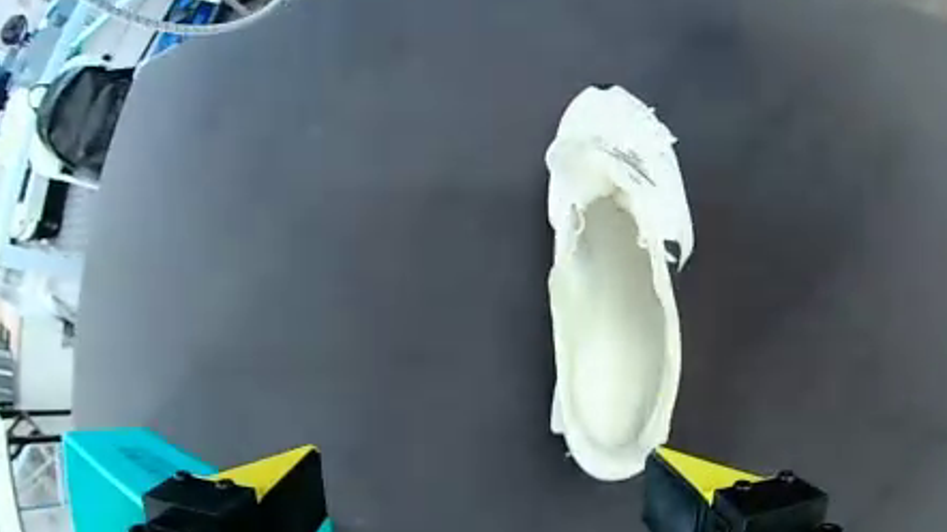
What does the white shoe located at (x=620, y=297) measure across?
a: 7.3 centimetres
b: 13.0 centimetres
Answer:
a
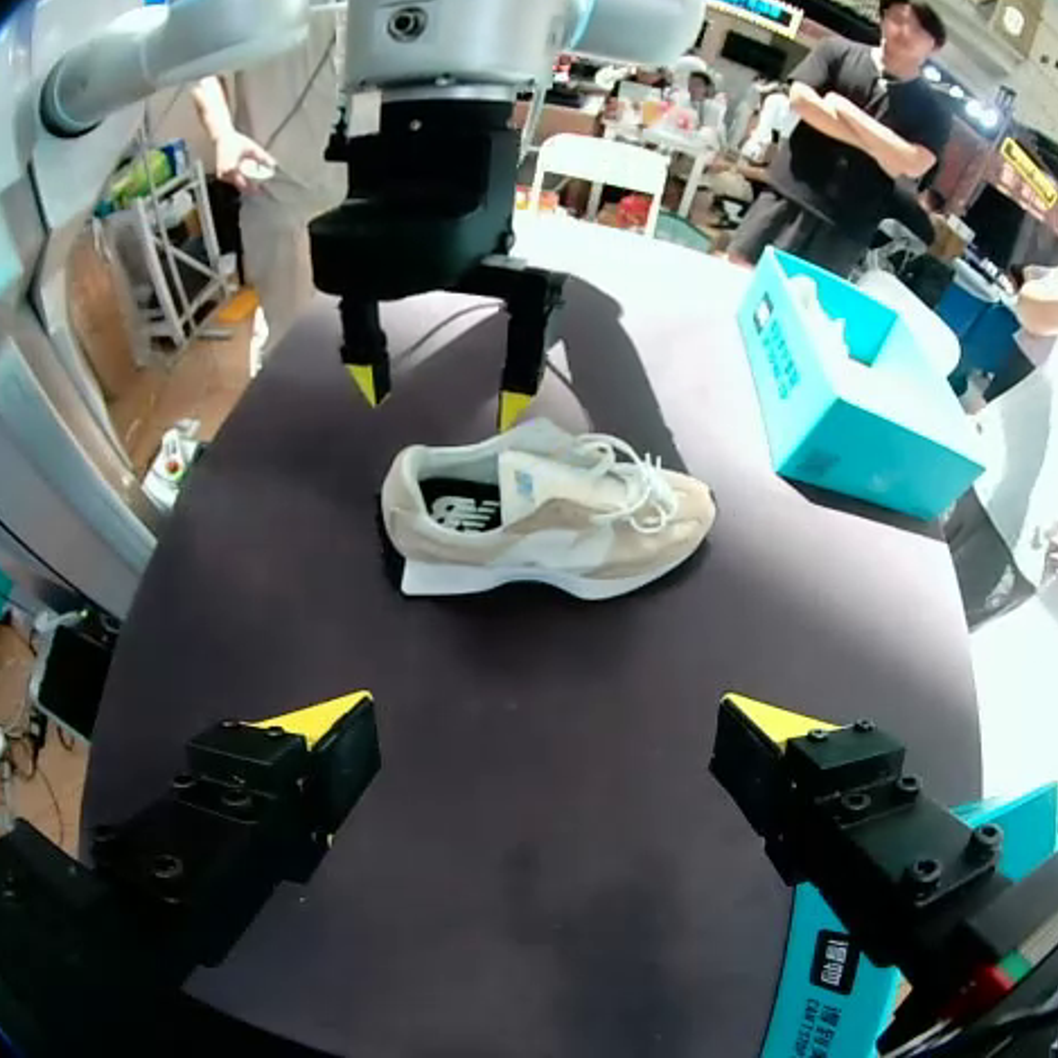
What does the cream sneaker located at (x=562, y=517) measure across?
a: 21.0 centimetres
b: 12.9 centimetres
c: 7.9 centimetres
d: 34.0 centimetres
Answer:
b
